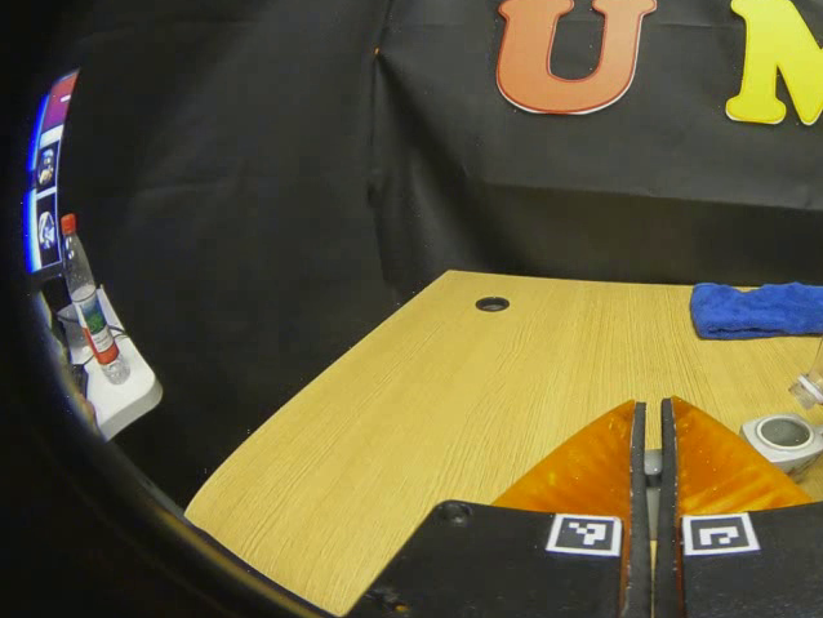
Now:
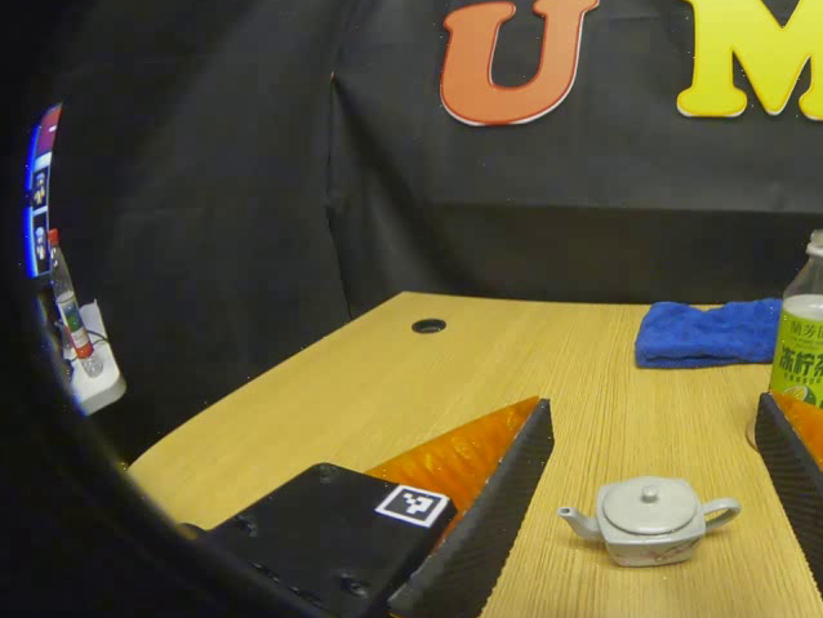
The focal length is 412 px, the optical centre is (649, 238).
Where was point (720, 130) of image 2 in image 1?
[760, 135]
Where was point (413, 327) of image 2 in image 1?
[476, 305]
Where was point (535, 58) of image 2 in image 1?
[595, 54]
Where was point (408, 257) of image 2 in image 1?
[450, 236]
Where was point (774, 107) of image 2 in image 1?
[808, 119]
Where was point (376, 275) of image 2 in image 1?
[416, 253]
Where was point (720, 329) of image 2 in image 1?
[762, 307]
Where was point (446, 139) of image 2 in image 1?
[502, 124]
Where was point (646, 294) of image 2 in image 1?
[685, 275]
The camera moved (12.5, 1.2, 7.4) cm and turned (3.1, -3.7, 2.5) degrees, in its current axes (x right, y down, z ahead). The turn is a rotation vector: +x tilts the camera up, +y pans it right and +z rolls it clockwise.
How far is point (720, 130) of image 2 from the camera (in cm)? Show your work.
Same point in image 1: (760, 135)
Lens distortion: too large to triangulate
Estimated depth ≈ 61.3 cm
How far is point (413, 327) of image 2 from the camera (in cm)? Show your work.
Same point in image 1: (476, 305)
Lens distortion: too large to triangulate
Estimated depth ≈ 52.8 cm
